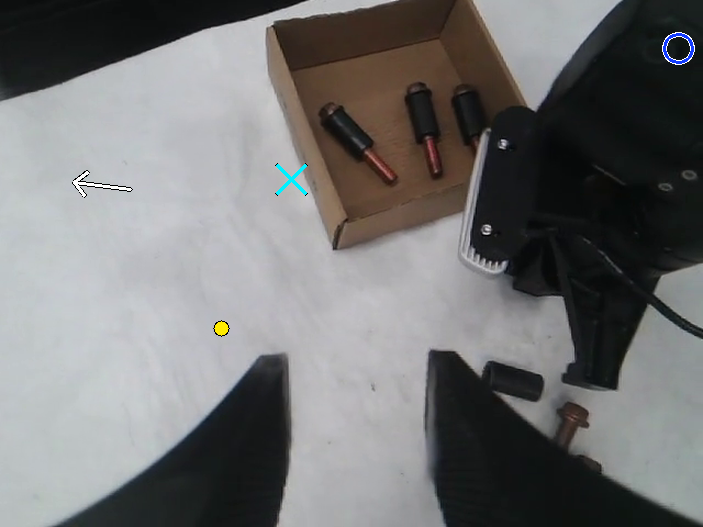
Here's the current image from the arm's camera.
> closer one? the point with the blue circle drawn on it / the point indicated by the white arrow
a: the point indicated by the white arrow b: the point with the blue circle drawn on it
b
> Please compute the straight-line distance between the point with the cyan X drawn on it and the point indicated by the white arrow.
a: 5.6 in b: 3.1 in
a
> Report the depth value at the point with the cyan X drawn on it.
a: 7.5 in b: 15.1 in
b
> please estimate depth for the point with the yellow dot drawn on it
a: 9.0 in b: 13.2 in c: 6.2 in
b
